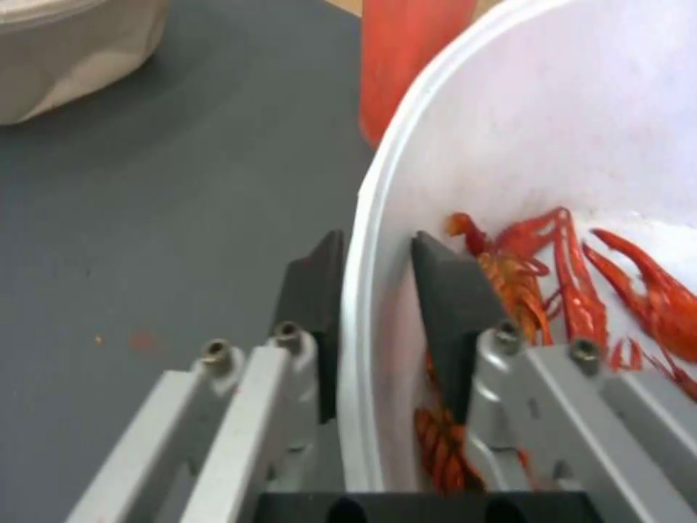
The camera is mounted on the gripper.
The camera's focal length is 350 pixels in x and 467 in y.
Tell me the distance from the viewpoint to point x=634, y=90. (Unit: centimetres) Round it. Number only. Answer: 16
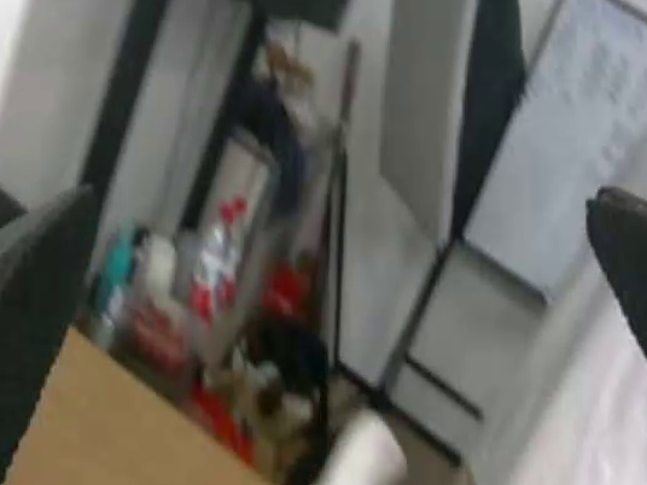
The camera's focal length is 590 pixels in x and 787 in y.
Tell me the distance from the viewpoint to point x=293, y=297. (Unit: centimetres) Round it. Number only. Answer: 263
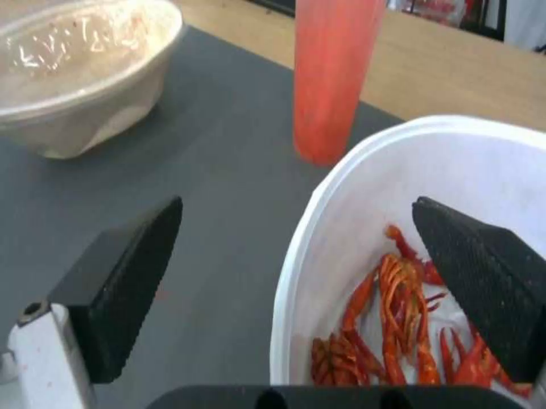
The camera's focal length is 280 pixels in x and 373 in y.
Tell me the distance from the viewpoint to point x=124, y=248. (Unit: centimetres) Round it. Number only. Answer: 8
